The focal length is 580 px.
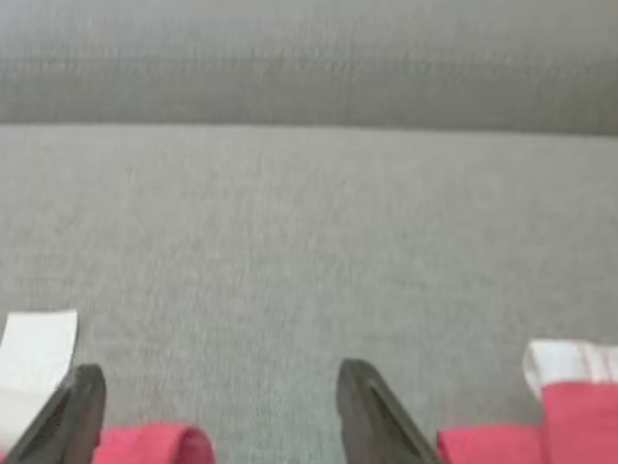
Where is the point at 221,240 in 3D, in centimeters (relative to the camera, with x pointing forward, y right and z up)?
(22.6, -3.4, -0.3)

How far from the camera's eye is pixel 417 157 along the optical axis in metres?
0.29

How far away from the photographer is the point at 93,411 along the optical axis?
0.09 metres

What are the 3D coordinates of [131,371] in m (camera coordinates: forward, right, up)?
(0.175, -0.056, -0.044)

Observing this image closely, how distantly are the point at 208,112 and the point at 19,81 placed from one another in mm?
140

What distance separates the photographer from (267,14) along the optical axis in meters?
0.42

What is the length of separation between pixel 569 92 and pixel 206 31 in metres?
0.24

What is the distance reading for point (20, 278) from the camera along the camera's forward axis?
0.666 feet

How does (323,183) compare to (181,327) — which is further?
(323,183)

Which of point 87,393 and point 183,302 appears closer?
point 87,393

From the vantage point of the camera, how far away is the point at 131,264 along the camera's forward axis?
21.3cm

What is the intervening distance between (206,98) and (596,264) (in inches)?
10.71

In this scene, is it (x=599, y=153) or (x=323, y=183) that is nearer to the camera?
(x=323, y=183)

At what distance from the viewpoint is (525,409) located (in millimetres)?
179

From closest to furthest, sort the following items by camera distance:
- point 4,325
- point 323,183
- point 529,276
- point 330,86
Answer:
point 4,325 < point 529,276 < point 323,183 < point 330,86

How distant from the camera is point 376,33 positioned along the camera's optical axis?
41.3cm

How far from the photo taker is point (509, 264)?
0.23 meters

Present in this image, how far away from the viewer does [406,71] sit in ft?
1.34

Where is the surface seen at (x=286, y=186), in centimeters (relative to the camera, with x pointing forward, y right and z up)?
(25.8, -1.0, 1.9)

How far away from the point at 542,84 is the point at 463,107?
51 mm

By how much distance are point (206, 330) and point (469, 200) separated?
0.421ft

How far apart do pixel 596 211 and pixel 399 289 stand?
0.330 ft

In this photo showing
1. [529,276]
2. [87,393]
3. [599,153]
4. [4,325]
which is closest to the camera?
[87,393]
